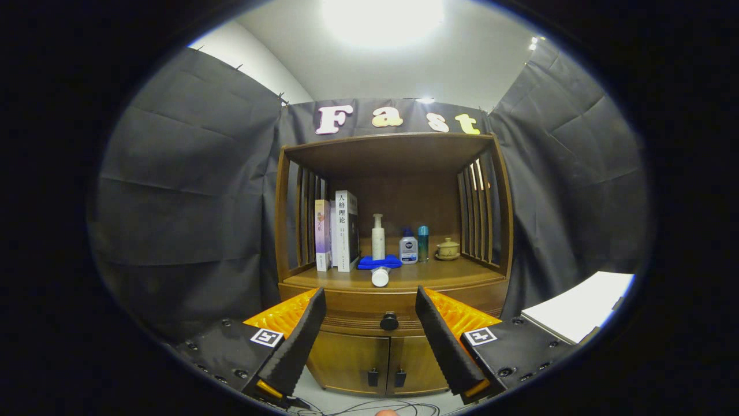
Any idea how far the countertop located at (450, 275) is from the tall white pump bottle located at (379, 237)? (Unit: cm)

About 27.1 centimetres.

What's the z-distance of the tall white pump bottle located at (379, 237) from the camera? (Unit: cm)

I'd say 60.5 centimetres.

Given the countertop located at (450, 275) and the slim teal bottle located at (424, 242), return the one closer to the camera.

That would be the countertop.

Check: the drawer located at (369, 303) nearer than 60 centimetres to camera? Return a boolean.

True

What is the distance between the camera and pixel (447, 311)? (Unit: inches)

Around 4.1 inches.

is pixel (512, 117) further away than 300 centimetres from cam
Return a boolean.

False

